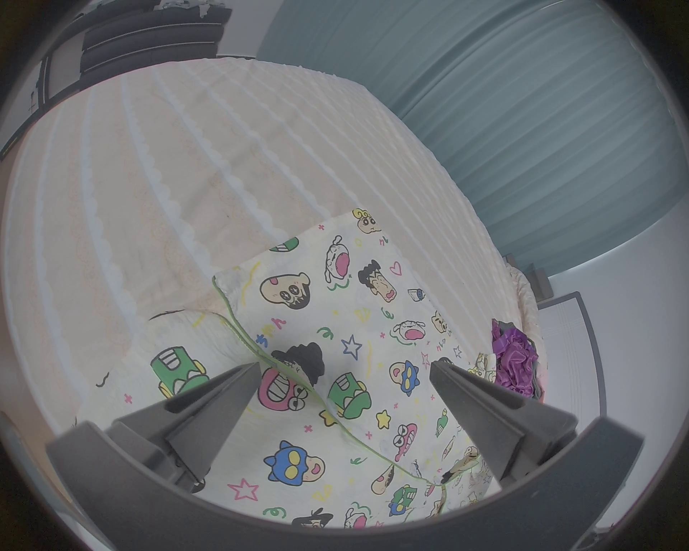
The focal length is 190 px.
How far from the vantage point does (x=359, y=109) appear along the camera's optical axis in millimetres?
516

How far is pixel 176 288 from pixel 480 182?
5.020 ft

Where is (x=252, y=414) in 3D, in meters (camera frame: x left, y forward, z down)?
(0.071, 0.115, 0.108)

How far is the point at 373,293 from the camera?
23.2cm

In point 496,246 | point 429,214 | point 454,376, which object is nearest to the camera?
point 454,376

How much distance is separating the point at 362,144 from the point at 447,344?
0.469m

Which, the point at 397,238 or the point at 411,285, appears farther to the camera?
the point at 397,238

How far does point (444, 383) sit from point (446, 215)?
585 millimetres

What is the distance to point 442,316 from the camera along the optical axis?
30.8 cm

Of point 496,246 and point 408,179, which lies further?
point 496,246

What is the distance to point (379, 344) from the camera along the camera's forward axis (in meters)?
0.209

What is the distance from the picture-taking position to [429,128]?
0.964 meters

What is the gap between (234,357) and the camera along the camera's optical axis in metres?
0.126

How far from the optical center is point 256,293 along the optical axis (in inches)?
6.09

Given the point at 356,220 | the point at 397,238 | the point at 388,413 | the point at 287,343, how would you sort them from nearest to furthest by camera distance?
the point at 287,343
the point at 388,413
the point at 356,220
the point at 397,238

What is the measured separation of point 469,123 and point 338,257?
4.475 ft

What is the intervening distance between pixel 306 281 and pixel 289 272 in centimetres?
2.0

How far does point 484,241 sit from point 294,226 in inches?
35.83

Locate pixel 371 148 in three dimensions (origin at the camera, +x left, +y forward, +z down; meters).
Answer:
(-0.071, 0.411, -0.319)

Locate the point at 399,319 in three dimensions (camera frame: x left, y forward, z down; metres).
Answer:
(-0.075, 0.240, 0.059)

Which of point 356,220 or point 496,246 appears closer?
point 356,220

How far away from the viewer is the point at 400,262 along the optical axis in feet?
0.927

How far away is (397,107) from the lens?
3.155ft
